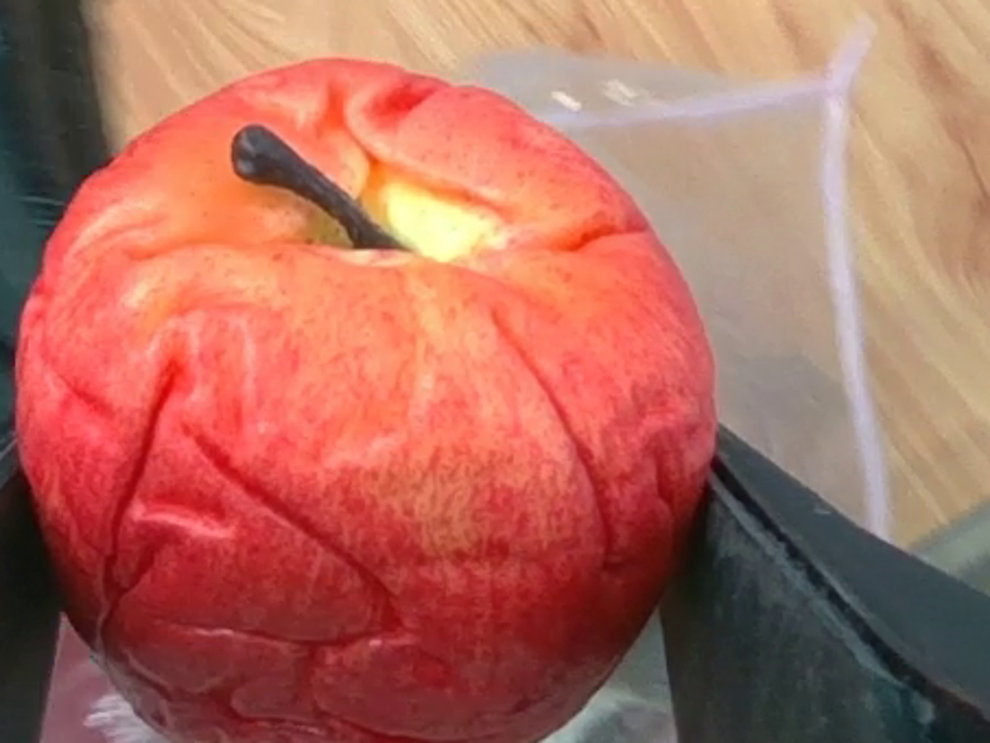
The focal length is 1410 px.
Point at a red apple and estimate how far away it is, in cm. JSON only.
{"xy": [368, 414], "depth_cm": 10.9}
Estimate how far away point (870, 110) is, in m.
0.52
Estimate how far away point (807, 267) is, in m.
0.50
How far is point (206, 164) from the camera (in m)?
0.12
